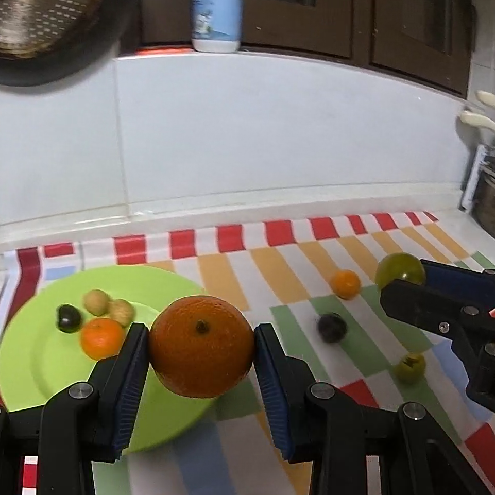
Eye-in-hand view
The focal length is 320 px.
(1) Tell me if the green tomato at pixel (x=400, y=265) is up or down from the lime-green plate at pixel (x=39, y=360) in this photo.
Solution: Up
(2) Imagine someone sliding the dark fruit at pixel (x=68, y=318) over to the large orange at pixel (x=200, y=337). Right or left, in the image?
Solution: Right
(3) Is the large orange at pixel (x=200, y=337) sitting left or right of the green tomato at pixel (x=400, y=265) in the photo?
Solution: Left
